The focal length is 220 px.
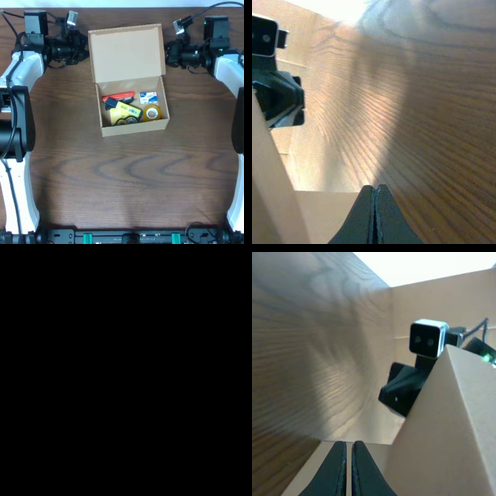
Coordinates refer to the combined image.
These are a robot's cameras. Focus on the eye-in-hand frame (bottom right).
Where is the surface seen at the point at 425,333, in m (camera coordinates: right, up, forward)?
(0.062, 0.049, 0.279)

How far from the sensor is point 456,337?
282mm

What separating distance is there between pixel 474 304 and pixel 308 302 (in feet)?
2.511

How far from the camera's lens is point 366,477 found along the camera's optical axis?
0.063 m

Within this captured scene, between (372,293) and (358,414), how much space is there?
14.01 inches

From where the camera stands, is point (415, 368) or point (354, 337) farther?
point (354, 337)

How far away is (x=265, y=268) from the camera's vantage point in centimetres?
21.1

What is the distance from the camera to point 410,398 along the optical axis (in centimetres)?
25.7

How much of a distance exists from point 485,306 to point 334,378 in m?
0.744

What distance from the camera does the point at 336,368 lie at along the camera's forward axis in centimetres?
36.3

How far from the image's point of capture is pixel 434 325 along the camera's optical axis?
0.272 metres

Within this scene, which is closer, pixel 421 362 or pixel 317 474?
pixel 317 474

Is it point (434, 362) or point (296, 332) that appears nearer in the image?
point (296, 332)

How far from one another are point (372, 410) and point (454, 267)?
60.2cm

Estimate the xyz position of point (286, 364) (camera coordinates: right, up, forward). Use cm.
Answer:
(-9.8, 1.0, 23.6)

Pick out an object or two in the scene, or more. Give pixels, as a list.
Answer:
- lid [468,435]

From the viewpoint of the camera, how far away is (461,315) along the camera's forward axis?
891 mm

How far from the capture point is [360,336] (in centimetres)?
49.9
